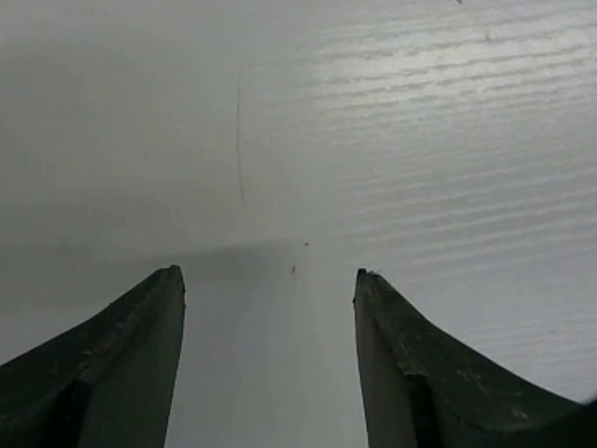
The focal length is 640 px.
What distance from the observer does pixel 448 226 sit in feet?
0.642

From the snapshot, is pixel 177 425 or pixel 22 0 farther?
pixel 177 425

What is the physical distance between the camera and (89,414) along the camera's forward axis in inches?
3.29

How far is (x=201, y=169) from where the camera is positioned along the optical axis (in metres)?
0.184

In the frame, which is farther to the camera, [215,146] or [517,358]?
[517,358]

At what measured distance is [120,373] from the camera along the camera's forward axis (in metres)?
0.097

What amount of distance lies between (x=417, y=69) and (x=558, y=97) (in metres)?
0.045

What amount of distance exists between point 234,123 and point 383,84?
45 millimetres

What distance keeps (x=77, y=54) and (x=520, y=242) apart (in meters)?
0.142

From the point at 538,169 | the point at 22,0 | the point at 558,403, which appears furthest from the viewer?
the point at 538,169

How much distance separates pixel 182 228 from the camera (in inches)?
7.36

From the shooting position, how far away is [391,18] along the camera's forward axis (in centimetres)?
18.2

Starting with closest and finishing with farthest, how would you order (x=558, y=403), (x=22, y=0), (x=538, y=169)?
(x=558, y=403) → (x=22, y=0) → (x=538, y=169)

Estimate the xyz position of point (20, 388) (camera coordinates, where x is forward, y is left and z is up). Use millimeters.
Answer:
(80, 35, -21)

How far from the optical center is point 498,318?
20.3 cm

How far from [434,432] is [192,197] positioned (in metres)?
0.128

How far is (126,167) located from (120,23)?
40mm

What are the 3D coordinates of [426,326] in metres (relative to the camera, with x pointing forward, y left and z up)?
(0.107, -0.021, -0.017)

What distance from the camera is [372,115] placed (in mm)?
187

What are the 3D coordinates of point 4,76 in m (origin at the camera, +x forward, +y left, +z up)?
(0.174, 0.081, 0.041)

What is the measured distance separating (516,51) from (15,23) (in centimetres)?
14.2

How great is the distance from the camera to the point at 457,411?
0.068 m

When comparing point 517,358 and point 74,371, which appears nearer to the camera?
point 74,371
